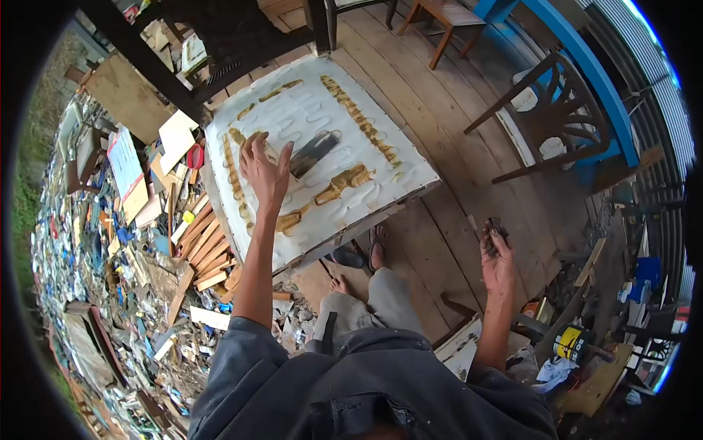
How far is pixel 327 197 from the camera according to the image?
468 mm

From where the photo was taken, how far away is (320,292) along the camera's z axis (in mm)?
1248

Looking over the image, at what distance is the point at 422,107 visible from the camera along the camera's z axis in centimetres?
140.4

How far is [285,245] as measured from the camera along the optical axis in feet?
1.51

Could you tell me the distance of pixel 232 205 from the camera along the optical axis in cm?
45.8

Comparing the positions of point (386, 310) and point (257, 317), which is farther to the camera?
point (386, 310)

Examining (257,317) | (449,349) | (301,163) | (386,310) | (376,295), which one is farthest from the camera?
(449,349)

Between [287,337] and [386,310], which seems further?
[287,337]

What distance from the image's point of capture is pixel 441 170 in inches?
54.30

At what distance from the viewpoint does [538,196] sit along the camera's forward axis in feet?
4.54

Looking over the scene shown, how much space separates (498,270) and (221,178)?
0.63m

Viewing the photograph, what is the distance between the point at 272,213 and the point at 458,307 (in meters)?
1.14

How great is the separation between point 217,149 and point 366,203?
0.39 metres

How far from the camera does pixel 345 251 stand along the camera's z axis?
1.23m

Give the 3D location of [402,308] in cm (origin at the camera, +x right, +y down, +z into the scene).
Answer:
(13.3, 27.6, 62.1)

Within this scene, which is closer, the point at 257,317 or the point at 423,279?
the point at 257,317

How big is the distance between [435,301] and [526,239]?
0.91 m

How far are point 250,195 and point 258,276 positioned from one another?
19.9cm

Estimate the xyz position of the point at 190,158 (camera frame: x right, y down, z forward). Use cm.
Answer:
(-123.2, -41.9, 129.3)

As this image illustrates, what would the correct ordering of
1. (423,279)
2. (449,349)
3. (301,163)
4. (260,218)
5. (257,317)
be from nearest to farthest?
(257,317) → (260,218) → (301,163) → (449,349) → (423,279)

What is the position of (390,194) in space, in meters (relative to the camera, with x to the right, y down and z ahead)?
(0.071, -0.046, 0.482)

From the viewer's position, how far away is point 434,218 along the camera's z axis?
1368 millimetres

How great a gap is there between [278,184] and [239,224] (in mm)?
155
